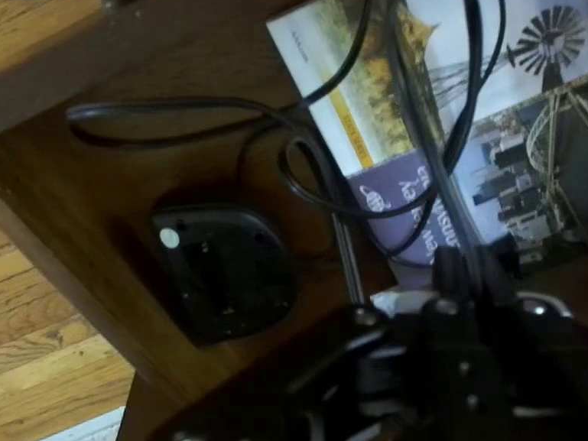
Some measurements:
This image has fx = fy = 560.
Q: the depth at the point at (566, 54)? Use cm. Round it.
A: About 29 cm.
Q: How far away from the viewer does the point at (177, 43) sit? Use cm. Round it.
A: Approximately 23 cm.
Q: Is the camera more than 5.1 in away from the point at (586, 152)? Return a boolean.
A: True
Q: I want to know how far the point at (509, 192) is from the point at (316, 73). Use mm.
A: Roughly 138 mm in a straight line.
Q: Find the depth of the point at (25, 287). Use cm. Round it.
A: Close to 94 cm.
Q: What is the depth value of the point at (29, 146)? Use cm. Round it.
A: Close to 29 cm.
